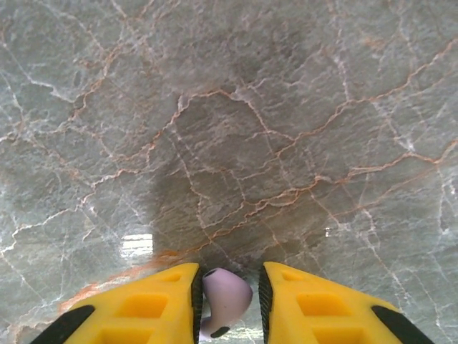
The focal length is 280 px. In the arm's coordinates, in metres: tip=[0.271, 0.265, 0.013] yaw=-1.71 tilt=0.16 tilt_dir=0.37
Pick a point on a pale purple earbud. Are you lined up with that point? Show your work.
Pale purple earbud: pixel (226, 299)
Going straight down, the gripper lands at: (233, 275)
Gap right in the image ~ -0.001 m
Gap up in the image ~ -0.002 m
Image right, in the arm's axes = (cos(yaw), sin(yaw)) = (cos(-1.71), sin(-1.71)) = (-0.139, -0.990)
Image up, in the arm's axes = (-sin(yaw), cos(yaw)) = (0.990, -0.139)
Move = gap right * image right + gap up * image up = -0.001 * (-0.139, -0.990) + (-0.002) * (0.990, -0.139) = (-0.002, 0.001) m
Target = tip + move = (0.271, 0.265) + (-0.002, 0.001) = (0.269, 0.266) m
Length of the move = sqrt((-0.002)**2 + 0.001**2) = 0.002 m
Lined up (within 0.02 m)? 0.002 < 0.02, so yes
